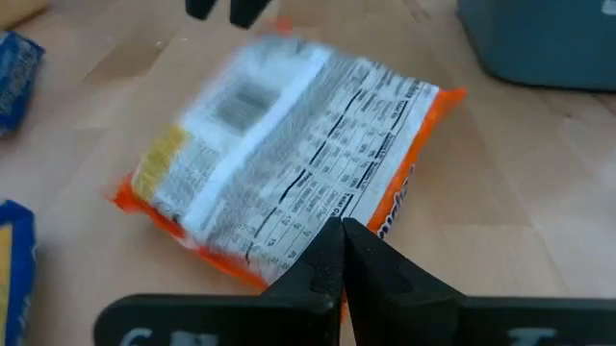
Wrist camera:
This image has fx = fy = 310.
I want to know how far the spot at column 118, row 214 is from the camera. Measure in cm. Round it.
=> 13 cm
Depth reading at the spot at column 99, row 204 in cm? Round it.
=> 13 cm
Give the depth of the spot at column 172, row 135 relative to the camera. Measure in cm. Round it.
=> 12 cm
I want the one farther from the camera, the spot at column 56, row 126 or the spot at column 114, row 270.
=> the spot at column 56, row 126
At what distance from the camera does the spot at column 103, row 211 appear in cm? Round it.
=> 13 cm
